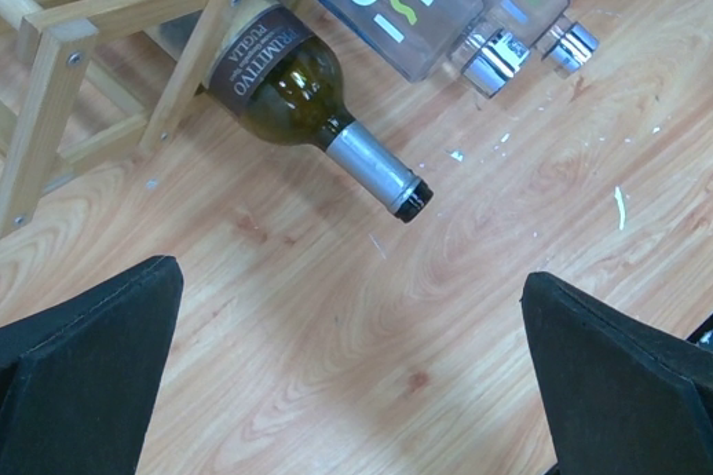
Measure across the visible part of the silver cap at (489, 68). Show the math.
Physical size ≈ 3.1 cm
Opposite edges: (474, 84), (518, 40)
Size in the image = sqrt((518 - 474)^2 + (84 - 40)^2) = 62 px
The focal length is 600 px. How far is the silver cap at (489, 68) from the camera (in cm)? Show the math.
Depth = focal length * physical size / size in the image = 600 * 3.1 / 62 = 30.0 cm
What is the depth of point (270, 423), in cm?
43.3
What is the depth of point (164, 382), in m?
0.430
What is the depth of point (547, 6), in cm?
37.7
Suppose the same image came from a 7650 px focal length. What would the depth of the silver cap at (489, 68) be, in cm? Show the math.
Depth = focal length * physical size / size in the image = 7650 * 3.1 / 62 = 382.5 cm
